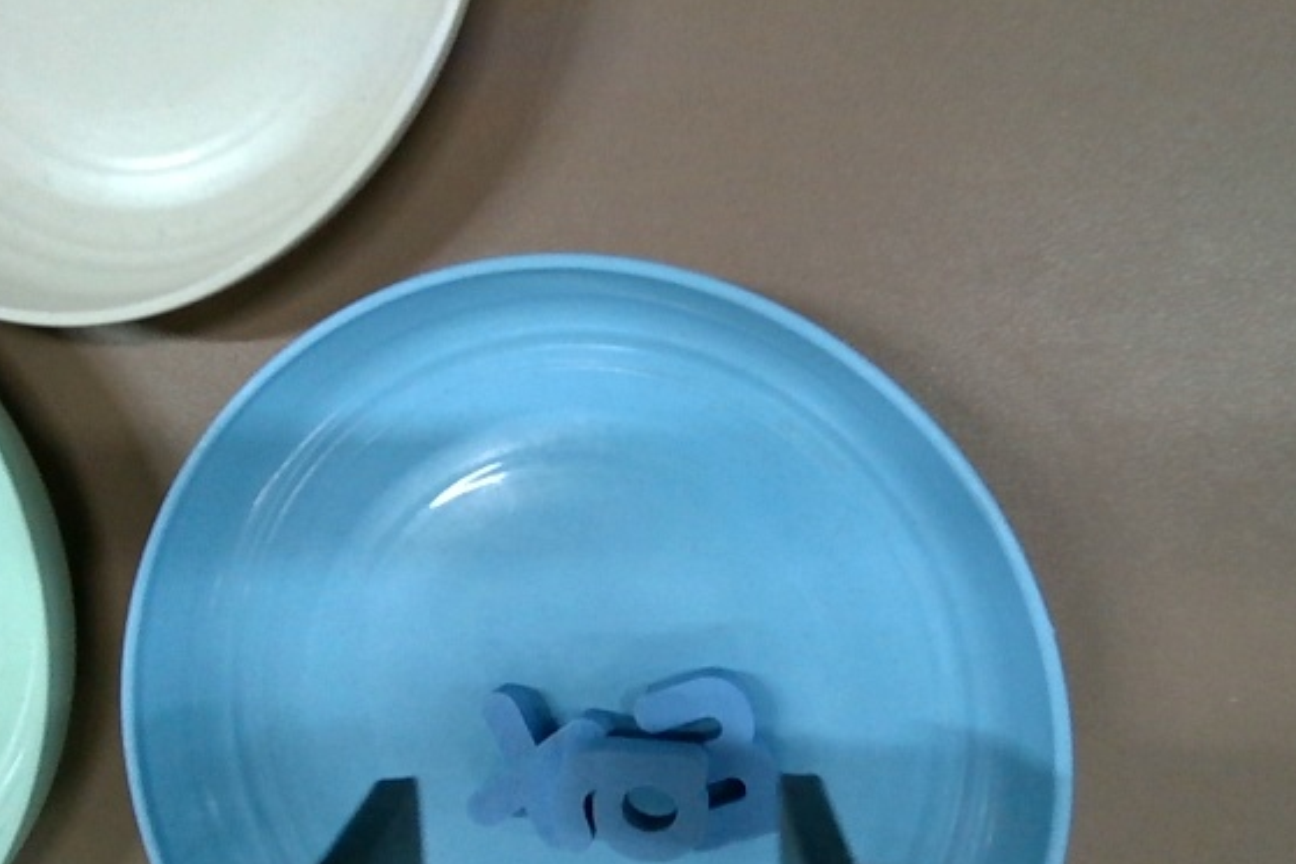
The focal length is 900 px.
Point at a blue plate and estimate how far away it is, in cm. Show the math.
Location: (607, 456)
Opposite edges: (124, 645), (1057, 645)
Apparent size = 1057 - 124 = 933 px
Actual size ~ 19.2 cm
Distance = focal length * actual size / apparent size = 900 * 19.2 / 933 = 18.5 cm
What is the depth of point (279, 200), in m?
0.197
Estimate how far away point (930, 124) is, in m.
0.183
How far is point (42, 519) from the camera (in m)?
0.214
